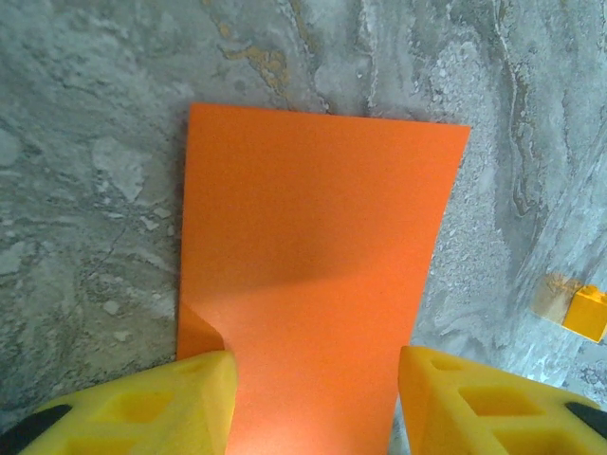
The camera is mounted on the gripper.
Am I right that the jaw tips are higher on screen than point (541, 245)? No
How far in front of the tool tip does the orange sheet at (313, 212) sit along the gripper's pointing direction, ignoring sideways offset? 1.5 centimeters
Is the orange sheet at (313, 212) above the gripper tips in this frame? Yes
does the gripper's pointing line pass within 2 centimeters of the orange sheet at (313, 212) No
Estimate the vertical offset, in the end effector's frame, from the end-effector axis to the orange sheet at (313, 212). 3.6 centimeters up
